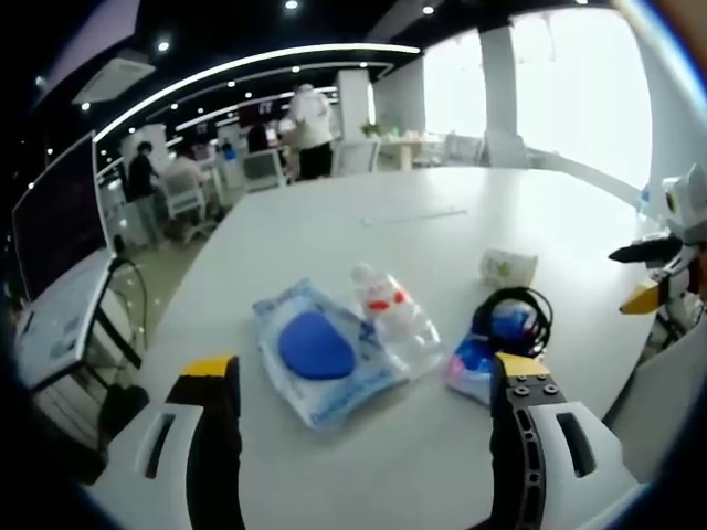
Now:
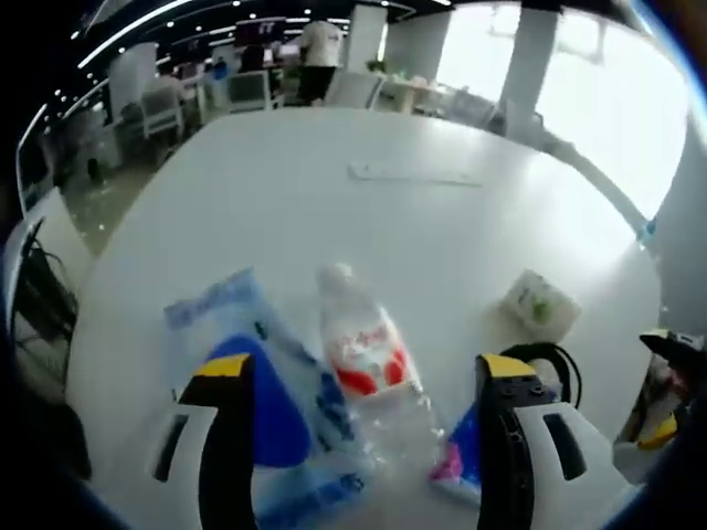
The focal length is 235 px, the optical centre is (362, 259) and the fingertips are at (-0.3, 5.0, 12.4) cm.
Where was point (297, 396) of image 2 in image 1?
[347, 337]
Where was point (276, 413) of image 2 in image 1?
[334, 346]
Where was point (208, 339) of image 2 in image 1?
[287, 317]
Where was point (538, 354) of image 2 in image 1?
[507, 294]
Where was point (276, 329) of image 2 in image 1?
[330, 305]
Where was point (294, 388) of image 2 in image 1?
[344, 333]
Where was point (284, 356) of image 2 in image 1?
[337, 318]
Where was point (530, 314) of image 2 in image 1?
[497, 272]
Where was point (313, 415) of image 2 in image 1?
[357, 345]
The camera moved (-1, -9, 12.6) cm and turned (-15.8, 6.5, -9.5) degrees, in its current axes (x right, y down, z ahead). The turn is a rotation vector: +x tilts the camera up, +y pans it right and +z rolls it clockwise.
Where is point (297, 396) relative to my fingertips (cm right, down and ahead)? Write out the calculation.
Same point in image 1: (347, 337)
Lens distortion: too large to triangulate
Depth ≈ 14.4 cm
Right of the camera ≈ -4.7 cm
Down from the camera ≈ 10.0 cm
From the fingertips = (right, down, depth) - fingertips = (-4.7, 10.0, 14.4) - (-0.3, 5.0, 12.4) = (-4.4, 5.0, 2.0) cm
Between the fingers? no
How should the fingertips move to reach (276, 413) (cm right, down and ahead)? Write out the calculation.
Same point in image 1: (334, 346)
Lens distortion: too large to triangulate
Depth ≈ 12.9 cm
Right of the camera ≈ -6.0 cm
Down from the camera ≈ 10.7 cm
From the fingertips = (right, down, depth) - fingertips = (-6.0, 10.7, 12.9) - (-0.3, 5.0, 12.4) = (-5.7, 5.7, 0.5) cm
Between the fingers? no
